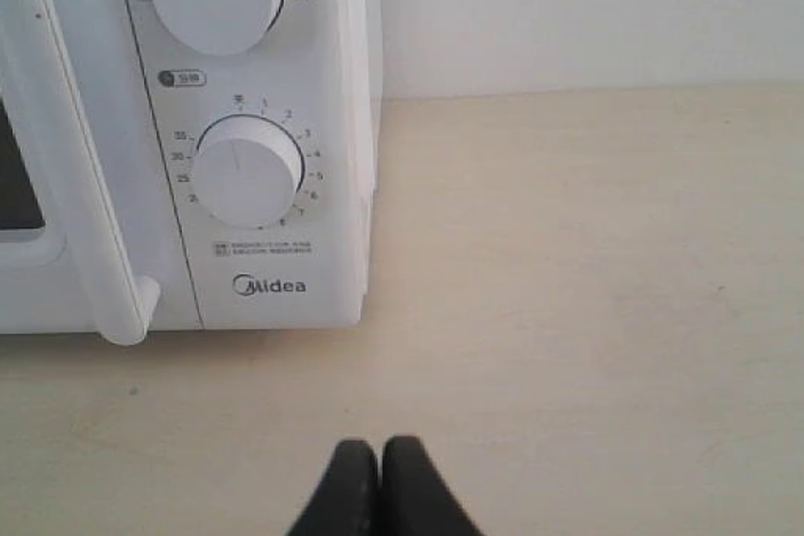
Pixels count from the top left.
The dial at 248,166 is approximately 4.5 cm in width.
